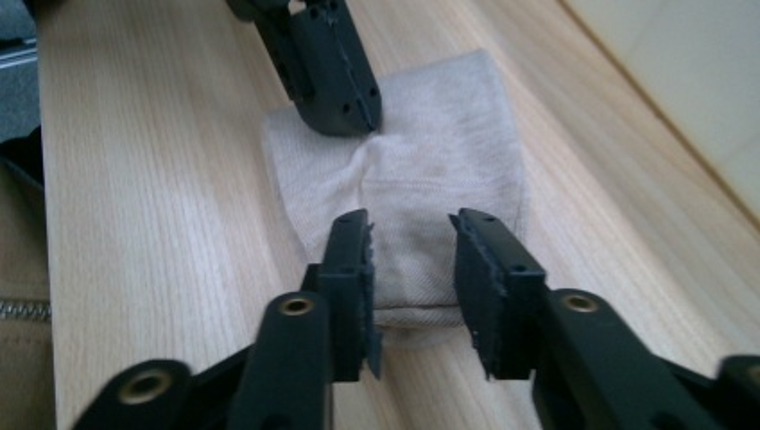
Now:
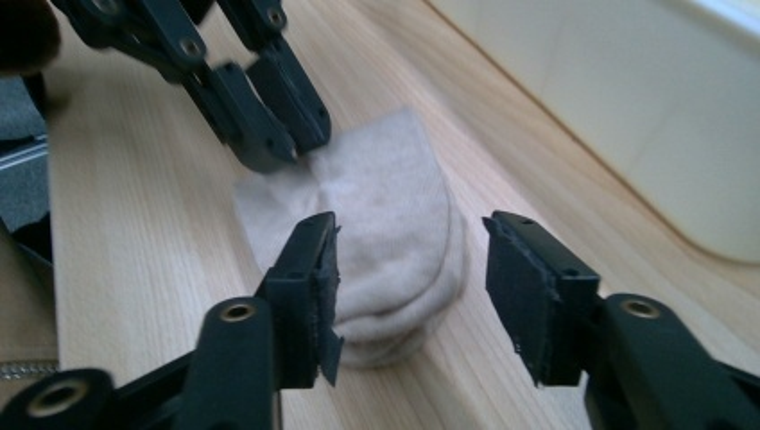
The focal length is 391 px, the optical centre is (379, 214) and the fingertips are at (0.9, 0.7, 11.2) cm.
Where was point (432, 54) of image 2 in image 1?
out of view
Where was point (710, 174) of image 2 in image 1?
out of view
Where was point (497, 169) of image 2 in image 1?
[567, 140]
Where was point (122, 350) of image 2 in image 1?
[124, 302]
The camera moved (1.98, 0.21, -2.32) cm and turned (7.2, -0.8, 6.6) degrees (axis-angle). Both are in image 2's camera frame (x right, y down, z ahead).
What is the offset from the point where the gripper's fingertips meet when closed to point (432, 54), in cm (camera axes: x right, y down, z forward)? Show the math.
In image 1: out of view, so can't triangulate
Depth ≈ 23.2 cm
Right of the camera = (x − centre x) × depth / focal length = (432 − 379) × 23.2 / 391 = 3.1 cm
Down from the camera = (y − centre y) × depth / focal length = (54 − 214) × 23.2 / 391 = -9.5 cm
Offset = (right, down, depth) − fingertips = (3.1, -9.5, 23.2) − (0.9, 0.7, 11.2) = (2.2, -10.2, 12.0) cm
If I closed now, would that point be between the fingertips? no
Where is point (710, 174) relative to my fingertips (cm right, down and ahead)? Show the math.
In image 1: out of view, so can't triangulate
Depth ≈ 13.1 cm
Right of the camera = (x − centre x) × depth / focal length = (710 − 379) × 13.1 / 391 = 11.1 cm
Down from the camera = (y − centre y) × depth / focal length = (174 − 214) × 13.1 / 391 = -1.3 cm
Offset = (right, down, depth) − fingertips = (11.1, -1.3, 13.1) − (0.9, 0.7, 11.2) = (10.2, -2.0, 1.9) cm
If I closed now, would that point be between the fingertips? no
